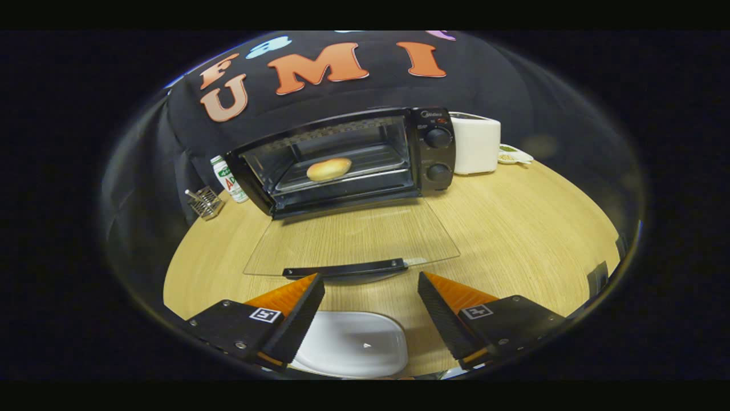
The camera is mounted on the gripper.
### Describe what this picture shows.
A fisheye view shows a gripper with two orange-and-black fingers facing a black toaster oven with its door down and a bread-like item inside, on a wooden table with a white plate in front and colourful letters on a dark backdrop behind.

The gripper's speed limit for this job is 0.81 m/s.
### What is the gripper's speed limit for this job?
The gripper's speed limit is 0.81 m/s.

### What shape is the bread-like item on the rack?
Oval

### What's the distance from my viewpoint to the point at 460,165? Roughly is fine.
14 inches

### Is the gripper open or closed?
It is open.

